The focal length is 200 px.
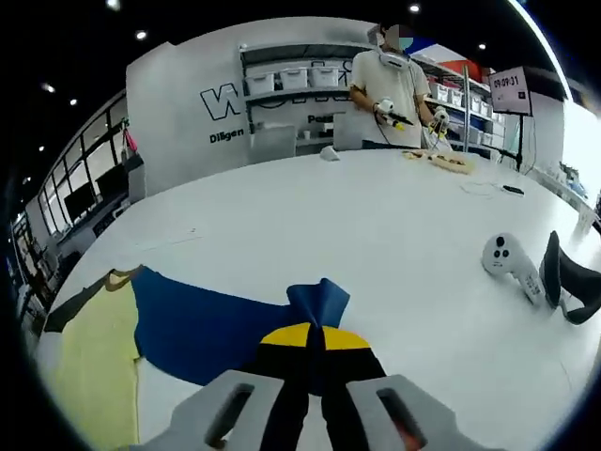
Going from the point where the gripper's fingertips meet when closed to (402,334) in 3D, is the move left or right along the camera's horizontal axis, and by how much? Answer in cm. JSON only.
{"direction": "right", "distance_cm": 7.7}

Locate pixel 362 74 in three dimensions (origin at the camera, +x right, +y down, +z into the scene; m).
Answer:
(0.285, -0.917, 0.825)

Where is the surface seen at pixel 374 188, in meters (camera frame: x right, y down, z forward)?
(0.154, -0.119, 0.471)

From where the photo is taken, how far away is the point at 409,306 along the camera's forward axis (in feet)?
0.619

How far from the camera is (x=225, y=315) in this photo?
0.660ft

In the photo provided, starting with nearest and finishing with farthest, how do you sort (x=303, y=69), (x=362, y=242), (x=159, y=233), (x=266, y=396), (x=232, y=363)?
1. (x=266, y=396)
2. (x=232, y=363)
3. (x=362, y=242)
4. (x=159, y=233)
5. (x=303, y=69)

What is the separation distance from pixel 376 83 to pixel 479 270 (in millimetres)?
1078

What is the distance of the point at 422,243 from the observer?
0.896 feet

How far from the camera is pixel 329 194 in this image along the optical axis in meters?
0.462

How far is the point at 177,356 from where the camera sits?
0.149m

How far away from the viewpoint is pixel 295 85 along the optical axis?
5.018 ft

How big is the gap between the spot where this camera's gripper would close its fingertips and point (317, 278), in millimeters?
115

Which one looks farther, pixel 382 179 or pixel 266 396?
pixel 382 179

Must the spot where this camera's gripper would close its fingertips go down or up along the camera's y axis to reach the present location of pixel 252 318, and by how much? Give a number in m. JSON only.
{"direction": "down", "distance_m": 0.035}

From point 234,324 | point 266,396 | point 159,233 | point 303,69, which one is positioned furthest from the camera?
point 303,69

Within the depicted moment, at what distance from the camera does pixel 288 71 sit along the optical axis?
4.680 feet

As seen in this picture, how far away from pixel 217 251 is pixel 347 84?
9.086 ft

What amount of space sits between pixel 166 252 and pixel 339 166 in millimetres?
588

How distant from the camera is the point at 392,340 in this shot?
161 millimetres

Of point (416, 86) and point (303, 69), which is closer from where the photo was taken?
point (416, 86)

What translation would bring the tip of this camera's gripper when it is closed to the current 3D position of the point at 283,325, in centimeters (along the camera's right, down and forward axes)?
(-4.2, 3.6, 5.9)

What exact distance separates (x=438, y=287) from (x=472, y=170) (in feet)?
2.428

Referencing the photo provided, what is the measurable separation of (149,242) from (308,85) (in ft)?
6.549

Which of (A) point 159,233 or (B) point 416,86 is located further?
(B) point 416,86

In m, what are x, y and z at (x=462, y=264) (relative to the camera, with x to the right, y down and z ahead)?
(0.214, 0.041, 0.223)

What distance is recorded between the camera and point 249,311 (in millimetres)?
206

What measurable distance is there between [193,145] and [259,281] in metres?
2.595
